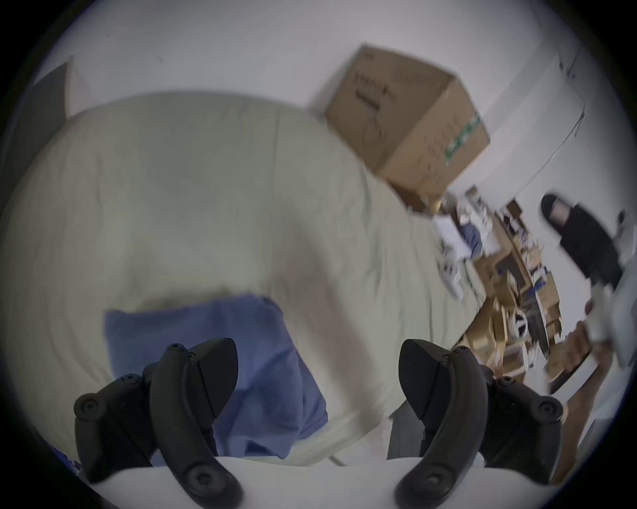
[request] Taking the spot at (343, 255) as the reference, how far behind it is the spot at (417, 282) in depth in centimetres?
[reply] 7.1
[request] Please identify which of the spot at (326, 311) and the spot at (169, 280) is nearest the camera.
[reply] spot at (169, 280)
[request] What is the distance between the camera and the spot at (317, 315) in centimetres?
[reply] 26.2
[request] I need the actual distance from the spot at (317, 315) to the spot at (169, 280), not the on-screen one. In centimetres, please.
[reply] 20.8
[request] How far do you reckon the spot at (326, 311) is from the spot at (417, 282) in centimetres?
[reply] 27.4
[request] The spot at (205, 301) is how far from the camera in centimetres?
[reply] 20.1
